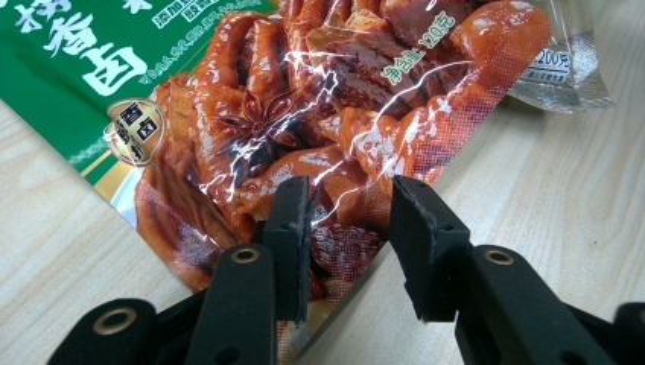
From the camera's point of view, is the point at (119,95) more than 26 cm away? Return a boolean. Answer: false
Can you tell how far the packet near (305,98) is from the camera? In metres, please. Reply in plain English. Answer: From the lens, the packet near (305,98) is about 0.117 m away.
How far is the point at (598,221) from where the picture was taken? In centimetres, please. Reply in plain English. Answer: The point at (598,221) appears at a camera distance of 13.5 cm.
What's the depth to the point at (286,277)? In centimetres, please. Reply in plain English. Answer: The z-distance from the camera to the point at (286,277) is 6.9 cm.
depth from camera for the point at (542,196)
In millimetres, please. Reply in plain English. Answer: The depth of the point at (542,196) is 137 mm.
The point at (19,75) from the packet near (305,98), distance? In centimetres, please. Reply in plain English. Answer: The straight-line distance between the point at (19,75) and the packet near (305,98) is 11.6 cm.
